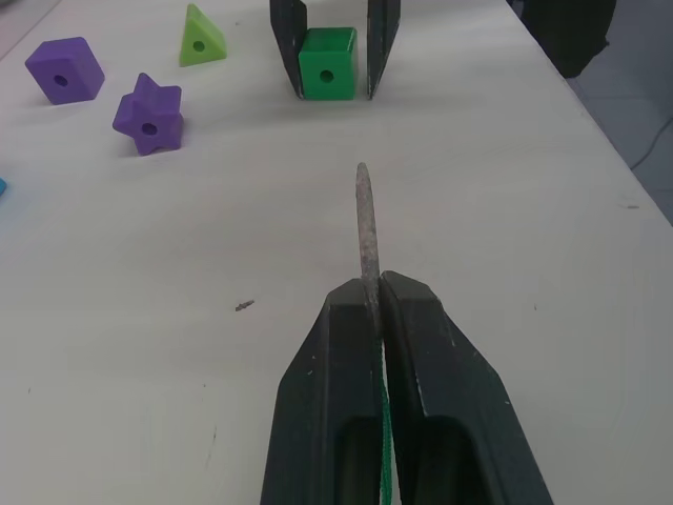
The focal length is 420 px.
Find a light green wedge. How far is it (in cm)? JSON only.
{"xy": [201, 37], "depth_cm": 27.6}
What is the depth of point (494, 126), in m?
0.21
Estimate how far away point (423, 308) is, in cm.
7.7
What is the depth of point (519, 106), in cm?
21.8
